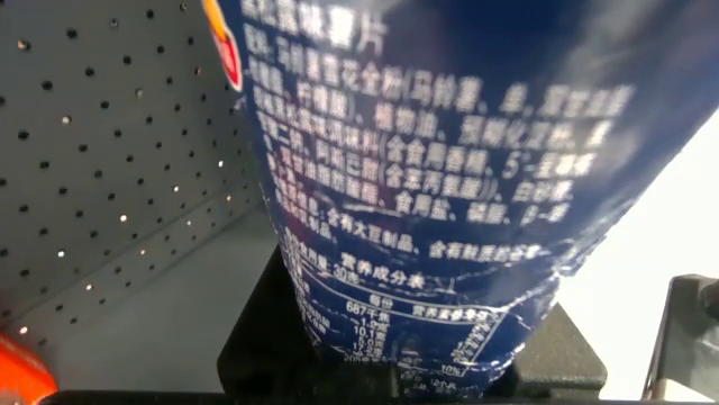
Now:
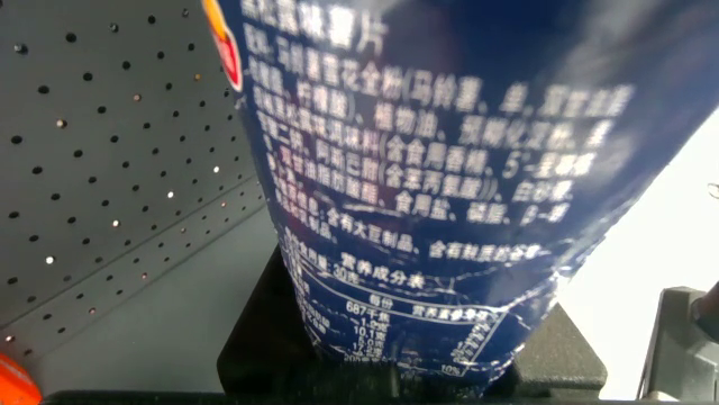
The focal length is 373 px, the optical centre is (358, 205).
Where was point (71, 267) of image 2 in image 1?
[81, 259]
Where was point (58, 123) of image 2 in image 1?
[64, 119]
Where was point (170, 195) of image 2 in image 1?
[175, 189]
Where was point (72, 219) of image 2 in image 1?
[80, 213]
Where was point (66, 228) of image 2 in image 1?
[75, 222]
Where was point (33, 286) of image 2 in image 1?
[45, 278]
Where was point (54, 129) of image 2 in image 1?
[59, 125]
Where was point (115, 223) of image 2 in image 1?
[122, 217]
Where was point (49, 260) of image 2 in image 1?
[61, 253]
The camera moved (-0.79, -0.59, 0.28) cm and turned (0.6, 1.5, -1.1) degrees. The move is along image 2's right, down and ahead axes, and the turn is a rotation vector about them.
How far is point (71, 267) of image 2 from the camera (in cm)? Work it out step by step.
In image 1: (81, 259)
Lens distortion: small
Corrected for the turn = (81, 259) rotated by (-0.6, -1.5, 1.1) degrees = (64, 259)
Disparity in y = 259 - 267 = -8 px, too small to triangulate
Depth ≈ 28.7 cm
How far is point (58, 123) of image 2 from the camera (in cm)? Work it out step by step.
In image 1: (64, 119)
Lens distortion: small
Corrected for the turn = (64, 119) rotated by (-0.6, -1.5, 1.1) degrees = (50, 115)
Disparity in x = 50 - 58 = -8 px, too small to triangulate
Depth ≈ 23.4 cm
